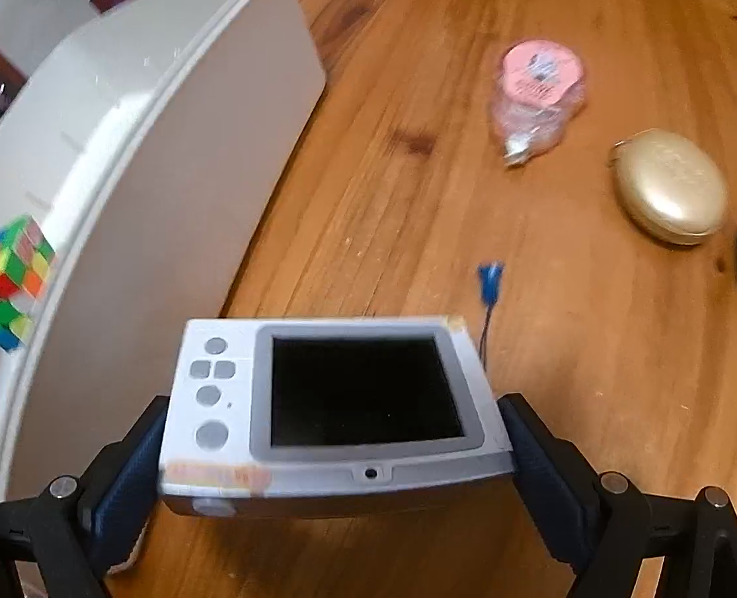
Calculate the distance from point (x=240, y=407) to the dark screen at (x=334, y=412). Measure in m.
0.023 m
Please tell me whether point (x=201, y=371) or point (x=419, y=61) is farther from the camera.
point (x=419, y=61)
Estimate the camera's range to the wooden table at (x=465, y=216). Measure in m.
0.166 m
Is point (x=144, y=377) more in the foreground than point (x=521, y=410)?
no
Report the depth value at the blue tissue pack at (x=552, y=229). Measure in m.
not in view
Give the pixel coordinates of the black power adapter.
not visible
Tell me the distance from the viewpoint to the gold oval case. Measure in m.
0.127 m
